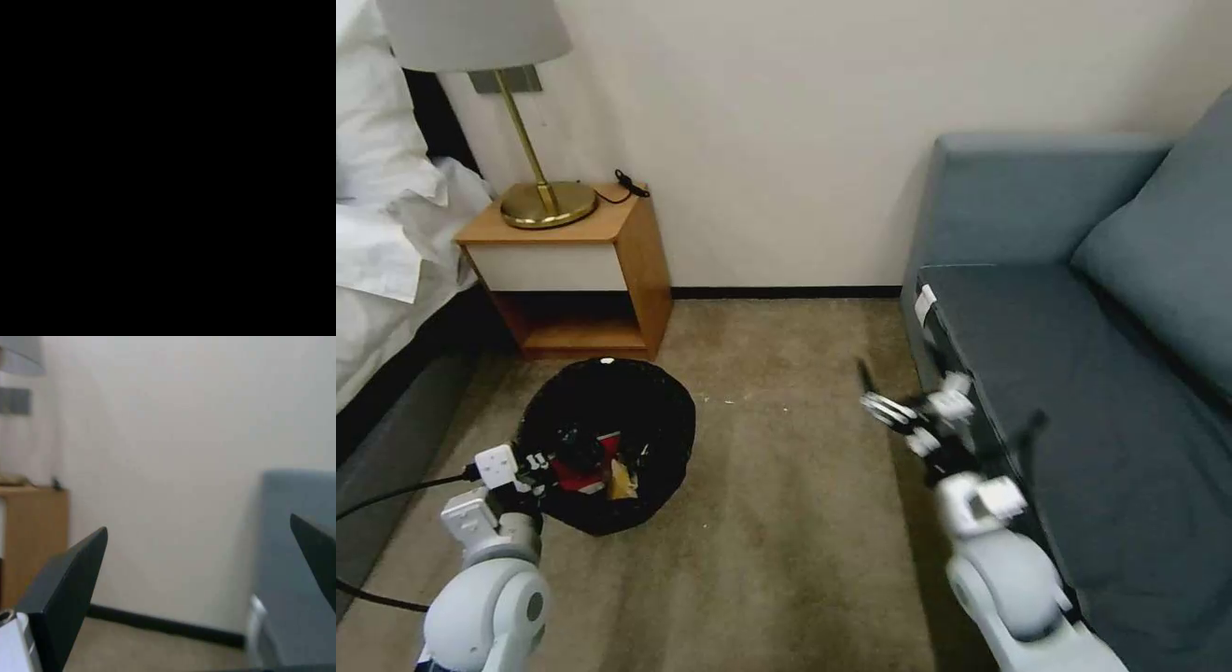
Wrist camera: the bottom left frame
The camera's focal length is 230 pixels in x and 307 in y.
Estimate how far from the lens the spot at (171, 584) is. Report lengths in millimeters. 998 millimeters.
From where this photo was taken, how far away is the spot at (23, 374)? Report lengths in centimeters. 95.4 centimeters.
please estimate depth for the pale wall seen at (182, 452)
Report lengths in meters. 0.960 meters.
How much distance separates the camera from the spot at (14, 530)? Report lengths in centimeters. 78.0 centimeters.
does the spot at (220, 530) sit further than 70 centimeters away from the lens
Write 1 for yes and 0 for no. 1
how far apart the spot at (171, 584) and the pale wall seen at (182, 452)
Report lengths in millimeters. 426 millimeters.
